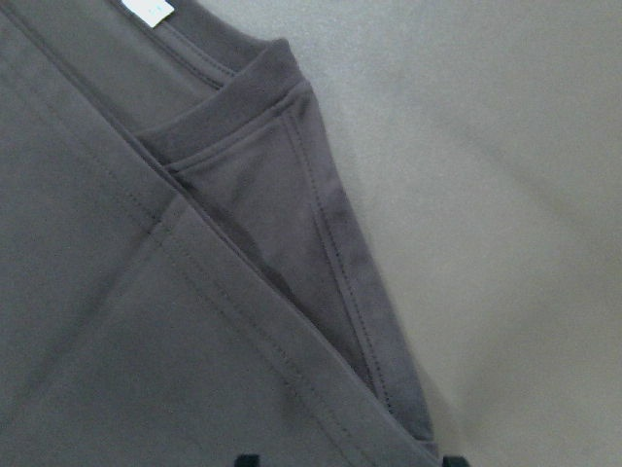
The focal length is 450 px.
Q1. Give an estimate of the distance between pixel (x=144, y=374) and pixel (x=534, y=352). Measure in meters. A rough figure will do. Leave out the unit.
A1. 0.14

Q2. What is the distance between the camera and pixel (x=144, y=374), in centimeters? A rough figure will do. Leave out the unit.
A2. 18

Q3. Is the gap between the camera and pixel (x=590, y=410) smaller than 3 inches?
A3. Nope.

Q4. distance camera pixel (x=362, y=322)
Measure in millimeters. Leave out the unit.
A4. 164

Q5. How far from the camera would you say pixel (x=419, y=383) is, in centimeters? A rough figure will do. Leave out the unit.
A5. 16

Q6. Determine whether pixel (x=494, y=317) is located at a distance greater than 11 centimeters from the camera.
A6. Yep.

